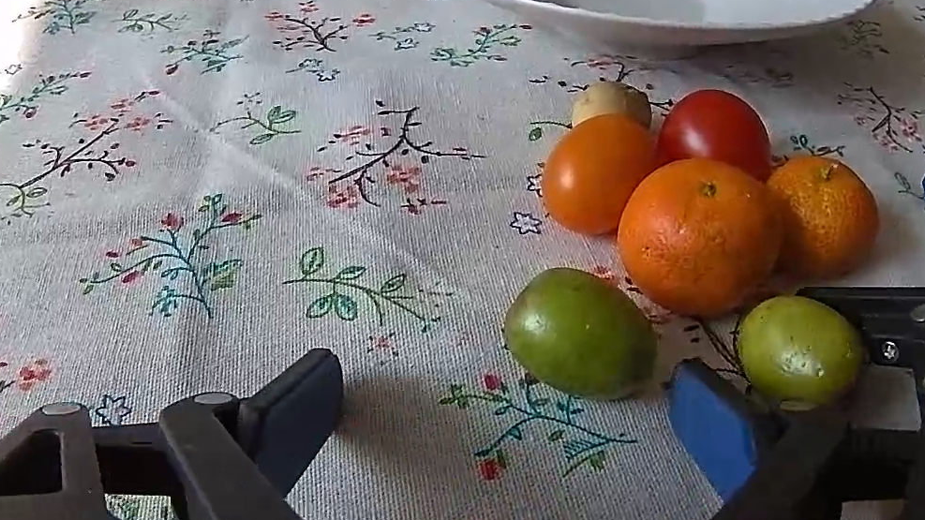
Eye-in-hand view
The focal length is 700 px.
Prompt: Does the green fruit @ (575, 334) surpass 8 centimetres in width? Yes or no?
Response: No

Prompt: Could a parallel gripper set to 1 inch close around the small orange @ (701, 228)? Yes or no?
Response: No

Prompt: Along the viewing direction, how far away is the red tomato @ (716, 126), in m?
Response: About 0.192 metres

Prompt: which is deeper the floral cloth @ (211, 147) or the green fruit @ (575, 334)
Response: The floral cloth

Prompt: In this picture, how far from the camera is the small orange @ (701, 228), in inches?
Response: About 6.2 inches

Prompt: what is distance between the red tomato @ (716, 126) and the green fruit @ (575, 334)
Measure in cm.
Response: About 8.3 centimetres

